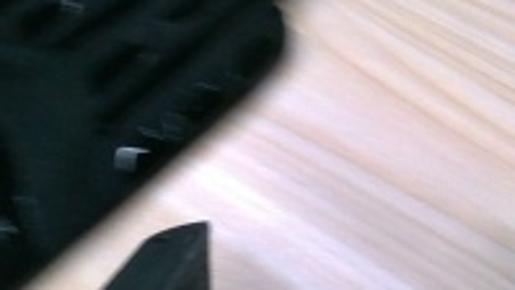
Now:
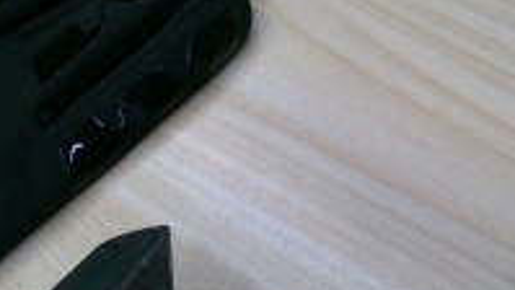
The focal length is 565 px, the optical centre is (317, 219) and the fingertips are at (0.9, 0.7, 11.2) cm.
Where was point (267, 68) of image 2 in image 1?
[307, 88]
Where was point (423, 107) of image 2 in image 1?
[450, 127]
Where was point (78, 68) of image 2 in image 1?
[128, 83]
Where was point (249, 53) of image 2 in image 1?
[289, 72]
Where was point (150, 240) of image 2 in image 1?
[193, 235]
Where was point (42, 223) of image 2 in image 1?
[93, 227]
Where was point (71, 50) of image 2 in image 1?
[121, 64]
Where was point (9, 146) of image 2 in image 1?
[61, 154]
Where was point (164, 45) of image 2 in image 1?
[205, 61]
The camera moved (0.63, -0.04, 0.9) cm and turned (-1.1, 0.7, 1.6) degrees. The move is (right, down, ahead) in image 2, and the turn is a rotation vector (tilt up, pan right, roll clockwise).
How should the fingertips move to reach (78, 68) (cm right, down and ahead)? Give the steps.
Same point in image 1: (128, 83)
Lens distortion: small
Without the rotation = (128, 83) rotated by (1.1, -0.7, -1.6) degrees = (115, 76)
Disparity in x = 115 - 78 = 37 px
Pixels from centre = 115 - 317 = -202 px
Depth = (focal length * move right - pixels from centre * move ahead) / disparity = (565 * 0.63 - (-202) * 0.9) / 37 = (355.95 - (-181.8)) / 37 = 537.75 / 37 = 14.5 cm
Right of the camera = (x - centre x) * depth / focal length = (78 - 317) * 14.5 / 565 = -6.1 cm
Down from the camera = (y - centre y) * depth / focal length = (68 - 219) * 14.5 / 565 = -3.9 cm
Offset = (right, down, depth) - fingertips = (-6.1, -3.9, 14.5) - (0.9, 0.7, 11.2) = (-7.0, -4.6, 3.3) cm
Is that point where the fingertips would close? no
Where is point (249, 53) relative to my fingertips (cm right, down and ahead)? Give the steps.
Same point in image 1: (289, 72)
Lens distortion: small
Without the rotation = (289, 72) rotated by (1.1, -0.7, -1.6) degrees = (278, 61)
Disparity in x = 278 - 249 = 29 px
Pixels from centre = 278 - 317 = -39 px
Depth = (focal length * move right - pixels from centre * move ahead) / disparity = (565 * 0.63 - (-39) * 0.9) / 29 = (355.95 - (-35.1)) / 29 = 391.05 / 29 = 13.5 cm
Right of the camera = (x - centre x) * depth / focal length = (249 - 317) * 13.5 / 565 = -1.6 cm
Down from the camera = (y - centre y) * depth / focal length = (53 - 219) * 13.5 / 565 = -4.0 cm
Offset = (right, down, depth) - fingertips = (-1.6, -4.0, 13.5) - (0.9, 0.7, 11.2) = (-2.5, -4.7, 2.3) cm
Is that point where the fingertips would close? no
